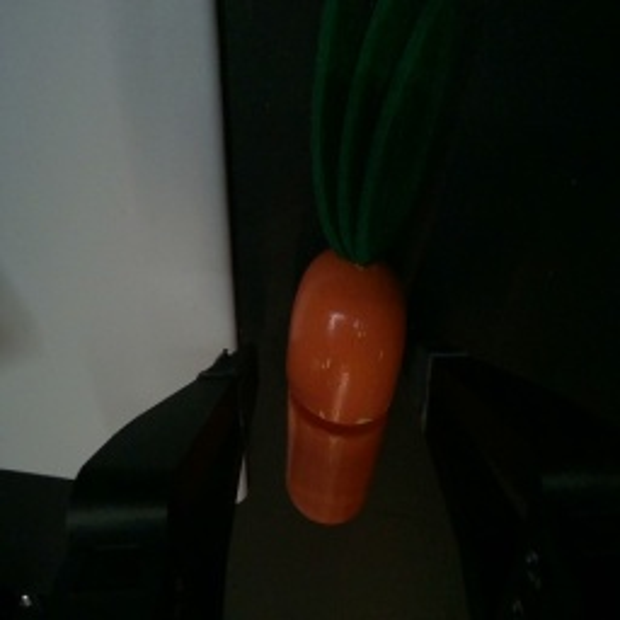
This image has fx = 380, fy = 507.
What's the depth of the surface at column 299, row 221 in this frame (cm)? 11.7 centimeters
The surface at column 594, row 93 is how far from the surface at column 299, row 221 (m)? 0.081 meters
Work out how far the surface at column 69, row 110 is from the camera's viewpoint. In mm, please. 110 millimeters
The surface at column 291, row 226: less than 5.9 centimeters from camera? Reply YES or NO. NO
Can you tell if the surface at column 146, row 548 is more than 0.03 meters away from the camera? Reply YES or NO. YES
